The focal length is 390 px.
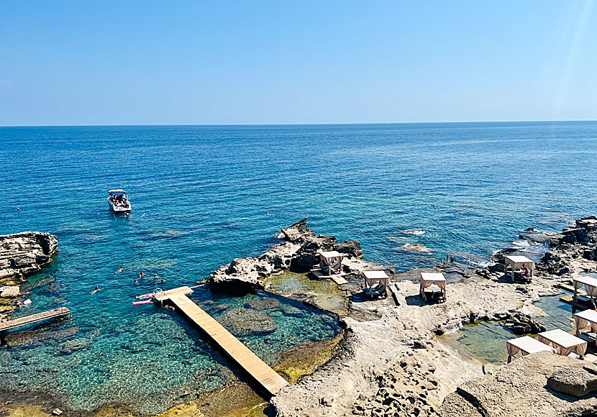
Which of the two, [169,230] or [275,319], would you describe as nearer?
[275,319]

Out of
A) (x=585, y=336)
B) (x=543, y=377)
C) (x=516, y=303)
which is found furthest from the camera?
(x=516, y=303)

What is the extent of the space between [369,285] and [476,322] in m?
9.86

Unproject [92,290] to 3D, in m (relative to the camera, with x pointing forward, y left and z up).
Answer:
(41.59, 21.80, -8.64)

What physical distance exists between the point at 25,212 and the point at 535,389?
261ft

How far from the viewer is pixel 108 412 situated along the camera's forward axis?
79.5 feet

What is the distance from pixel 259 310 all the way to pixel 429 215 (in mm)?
42745

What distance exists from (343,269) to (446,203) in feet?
134

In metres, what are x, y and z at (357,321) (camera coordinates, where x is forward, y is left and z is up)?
(33.88, -5.11, -9.70)

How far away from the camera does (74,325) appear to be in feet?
114

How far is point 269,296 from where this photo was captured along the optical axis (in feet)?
130

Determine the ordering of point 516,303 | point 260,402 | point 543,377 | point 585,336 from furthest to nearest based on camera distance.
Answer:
point 516,303
point 585,336
point 260,402
point 543,377

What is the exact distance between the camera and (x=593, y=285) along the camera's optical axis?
33781 millimetres

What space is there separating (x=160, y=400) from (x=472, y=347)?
2244 cm

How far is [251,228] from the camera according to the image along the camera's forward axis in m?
61.9

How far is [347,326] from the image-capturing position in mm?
32875

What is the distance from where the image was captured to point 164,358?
29.7 meters

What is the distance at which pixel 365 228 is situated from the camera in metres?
62.1

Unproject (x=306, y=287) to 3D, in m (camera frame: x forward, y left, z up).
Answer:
(41.66, -0.88, -8.42)

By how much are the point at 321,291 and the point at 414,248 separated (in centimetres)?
1847

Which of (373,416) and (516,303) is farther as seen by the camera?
(516,303)

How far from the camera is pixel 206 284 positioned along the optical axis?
1679 inches

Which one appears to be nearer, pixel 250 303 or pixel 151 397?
pixel 151 397
